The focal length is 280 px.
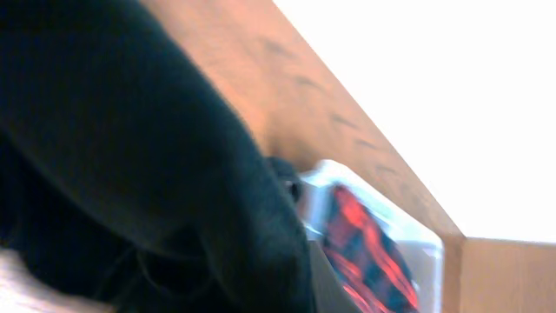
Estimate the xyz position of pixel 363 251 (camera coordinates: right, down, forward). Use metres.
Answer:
(0.114, 0.130, 0.386)

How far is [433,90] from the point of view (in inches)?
23.78

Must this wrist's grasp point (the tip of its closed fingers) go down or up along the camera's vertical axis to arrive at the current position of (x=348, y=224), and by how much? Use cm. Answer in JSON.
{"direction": "down", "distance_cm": 5.5}

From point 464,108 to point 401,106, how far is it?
130 millimetres

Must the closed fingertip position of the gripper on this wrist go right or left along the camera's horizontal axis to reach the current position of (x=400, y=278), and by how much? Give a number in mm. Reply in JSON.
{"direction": "right", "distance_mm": 191}

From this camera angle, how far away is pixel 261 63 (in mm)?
453

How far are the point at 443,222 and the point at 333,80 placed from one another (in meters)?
0.710

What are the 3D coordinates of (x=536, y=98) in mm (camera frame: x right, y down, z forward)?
(511, -116, 557)

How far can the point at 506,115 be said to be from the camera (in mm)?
609

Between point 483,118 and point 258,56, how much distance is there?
0.534 m

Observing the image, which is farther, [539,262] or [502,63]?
[539,262]

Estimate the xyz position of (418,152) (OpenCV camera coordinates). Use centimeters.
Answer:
(38.9, -1.3, 79.1)

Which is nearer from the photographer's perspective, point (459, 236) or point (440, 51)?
point (440, 51)

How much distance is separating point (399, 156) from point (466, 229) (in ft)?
1.978

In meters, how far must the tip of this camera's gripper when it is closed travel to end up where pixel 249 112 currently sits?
0.349

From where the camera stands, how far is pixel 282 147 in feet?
1.534

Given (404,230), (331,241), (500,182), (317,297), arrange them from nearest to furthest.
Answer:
(317,297) < (331,241) < (404,230) < (500,182)

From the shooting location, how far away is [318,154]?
530mm

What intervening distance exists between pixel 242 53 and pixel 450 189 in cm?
80.9

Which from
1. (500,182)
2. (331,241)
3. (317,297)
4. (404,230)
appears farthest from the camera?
(500,182)

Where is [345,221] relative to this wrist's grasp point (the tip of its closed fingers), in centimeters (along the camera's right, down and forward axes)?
(8.6, 5.0, 27.1)

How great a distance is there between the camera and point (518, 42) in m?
0.478

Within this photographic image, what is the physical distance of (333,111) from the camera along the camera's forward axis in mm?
578

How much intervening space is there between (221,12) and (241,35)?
0.041 metres

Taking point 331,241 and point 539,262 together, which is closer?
point 331,241

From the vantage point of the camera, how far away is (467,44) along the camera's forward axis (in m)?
0.502

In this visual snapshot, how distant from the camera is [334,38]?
0.557 meters
